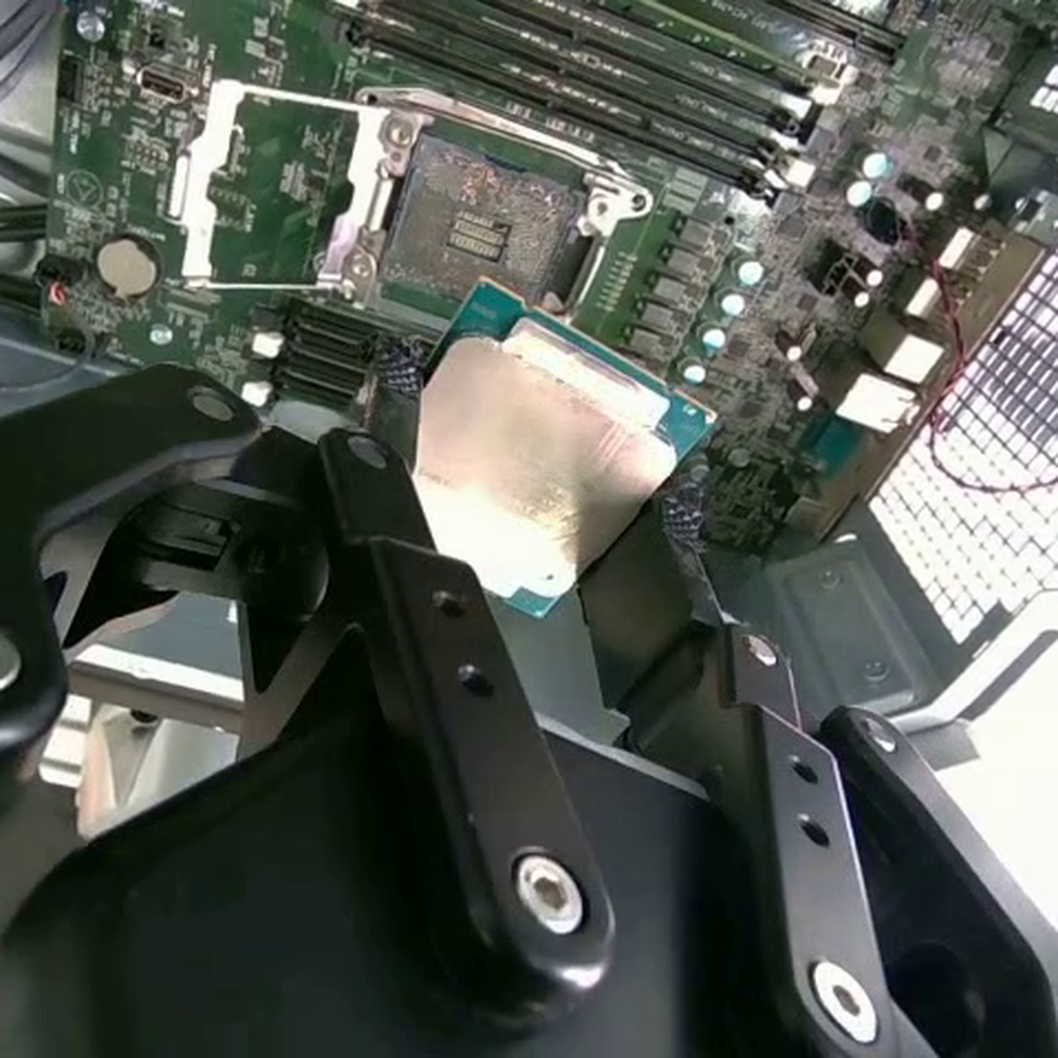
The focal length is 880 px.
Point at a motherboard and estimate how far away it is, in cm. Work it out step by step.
Pixel: (294, 177)
Edges: (54, 276), (909, 276)
Apparent size = 909 - 54 = 855 px
Physical size ≈ 29.6 cm
Depth = focal length · physical size / apparent size = 880 · 29.6 / 855 = 30.5 cm
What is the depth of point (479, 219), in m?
0.296
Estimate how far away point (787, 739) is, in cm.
9.7
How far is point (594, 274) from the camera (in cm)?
30.1
